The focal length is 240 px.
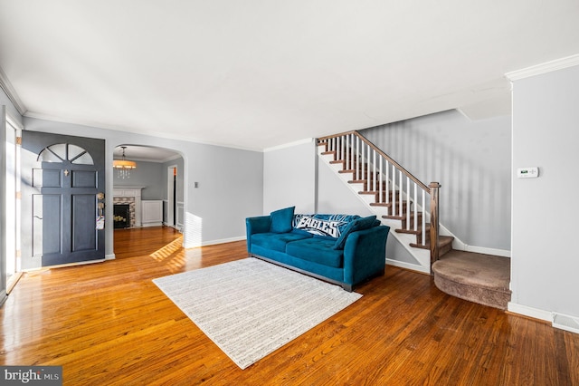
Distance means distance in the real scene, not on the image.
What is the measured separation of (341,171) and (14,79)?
4.66 metres

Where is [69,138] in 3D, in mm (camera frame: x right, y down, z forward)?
(-3623, -900, 3891)

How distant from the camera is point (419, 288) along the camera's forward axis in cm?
305

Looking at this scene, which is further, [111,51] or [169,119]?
[169,119]

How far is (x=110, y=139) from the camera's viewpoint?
4336 mm

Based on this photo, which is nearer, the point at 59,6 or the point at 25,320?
the point at 59,6

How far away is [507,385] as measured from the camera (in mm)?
1504

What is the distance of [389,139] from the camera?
5.13 metres

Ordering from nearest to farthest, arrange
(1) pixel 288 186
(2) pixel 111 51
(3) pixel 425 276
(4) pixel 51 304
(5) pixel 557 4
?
(5) pixel 557 4 < (2) pixel 111 51 < (4) pixel 51 304 < (3) pixel 425 276 < (1) pixel 288 186

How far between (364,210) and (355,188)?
46cm

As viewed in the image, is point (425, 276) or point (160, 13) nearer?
point (160, 13)

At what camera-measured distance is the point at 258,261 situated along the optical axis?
4.20 meters

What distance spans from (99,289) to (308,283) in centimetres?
266

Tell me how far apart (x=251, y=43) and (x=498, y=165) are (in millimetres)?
4263

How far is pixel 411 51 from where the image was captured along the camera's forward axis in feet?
6.72

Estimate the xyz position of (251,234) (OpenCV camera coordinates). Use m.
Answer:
(-0.69, 0.76, 4.38)

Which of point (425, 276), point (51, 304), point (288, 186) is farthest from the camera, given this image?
point (288, 186)

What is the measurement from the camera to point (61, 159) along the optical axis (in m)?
3.85

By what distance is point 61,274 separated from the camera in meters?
3.54

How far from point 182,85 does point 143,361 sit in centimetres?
264

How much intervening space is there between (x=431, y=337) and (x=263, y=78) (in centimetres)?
291

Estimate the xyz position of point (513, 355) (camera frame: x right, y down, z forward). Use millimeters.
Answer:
(1693, 1228, 1789)

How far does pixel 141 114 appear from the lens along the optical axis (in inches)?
145
